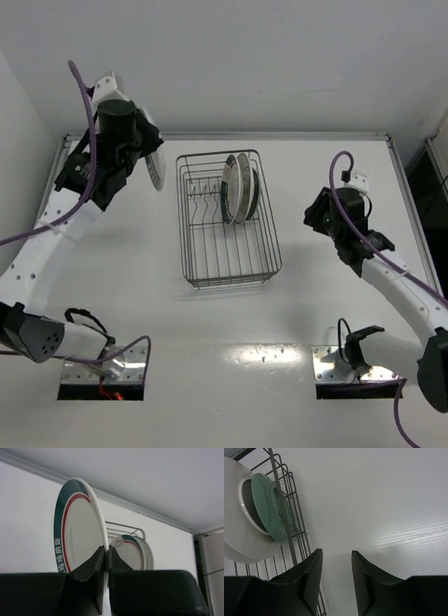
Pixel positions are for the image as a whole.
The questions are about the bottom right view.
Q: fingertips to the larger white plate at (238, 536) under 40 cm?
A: Yes
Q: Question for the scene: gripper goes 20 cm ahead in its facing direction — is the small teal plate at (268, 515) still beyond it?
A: No
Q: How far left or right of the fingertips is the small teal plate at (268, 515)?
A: Left by 0.120 m
